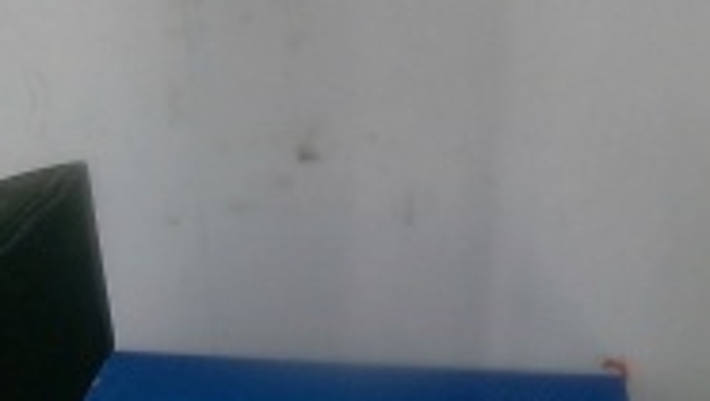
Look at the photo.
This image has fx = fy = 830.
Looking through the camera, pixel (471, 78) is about 28 centimeters away.
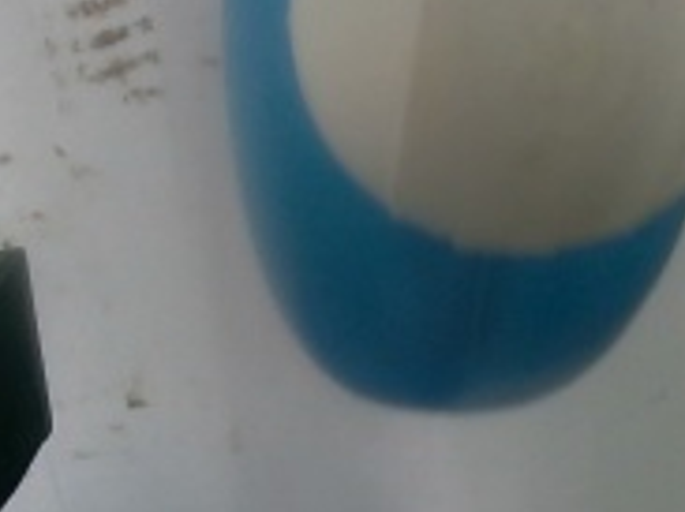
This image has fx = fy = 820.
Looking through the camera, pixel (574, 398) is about 30 centimeters away.
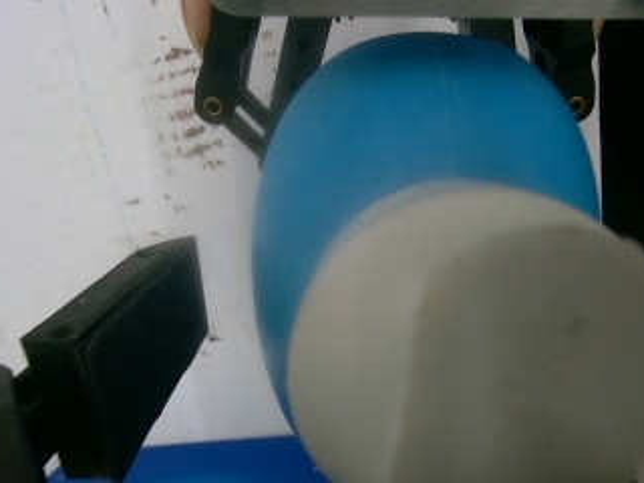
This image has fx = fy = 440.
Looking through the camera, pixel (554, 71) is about 9 centimeters away.
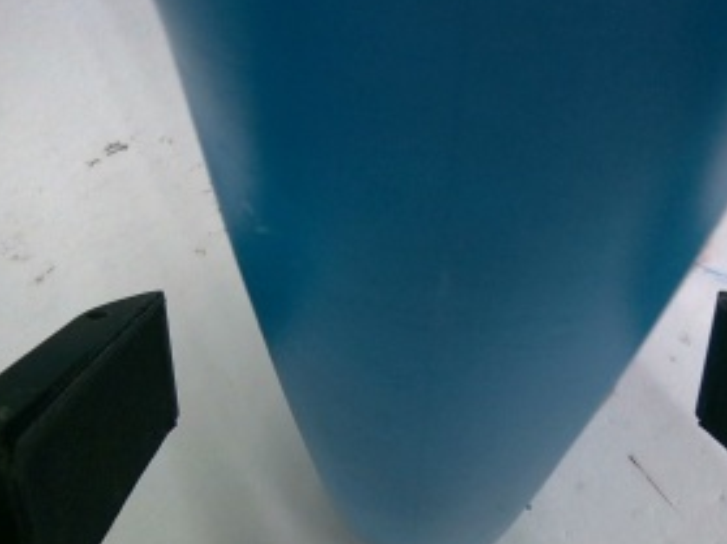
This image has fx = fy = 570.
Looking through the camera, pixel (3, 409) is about 6 centimeters away.
